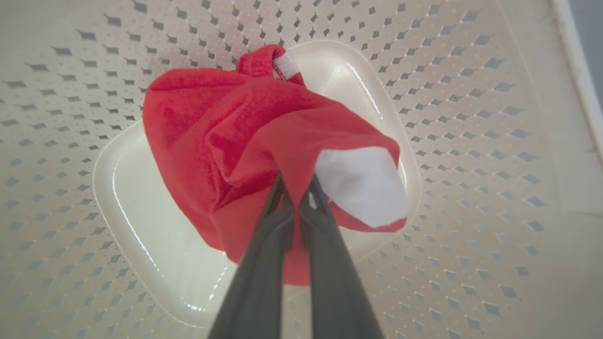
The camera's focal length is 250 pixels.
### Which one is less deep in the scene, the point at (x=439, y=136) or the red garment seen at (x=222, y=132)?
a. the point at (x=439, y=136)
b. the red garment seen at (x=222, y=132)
b

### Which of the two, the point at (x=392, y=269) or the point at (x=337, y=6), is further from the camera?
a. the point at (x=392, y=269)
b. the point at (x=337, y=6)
a

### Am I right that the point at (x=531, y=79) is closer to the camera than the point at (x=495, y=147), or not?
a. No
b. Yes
b

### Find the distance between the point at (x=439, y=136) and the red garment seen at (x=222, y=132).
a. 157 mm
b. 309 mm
a

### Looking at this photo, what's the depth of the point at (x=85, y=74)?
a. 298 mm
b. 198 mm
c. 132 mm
c

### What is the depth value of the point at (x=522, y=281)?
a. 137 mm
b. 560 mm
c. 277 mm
a

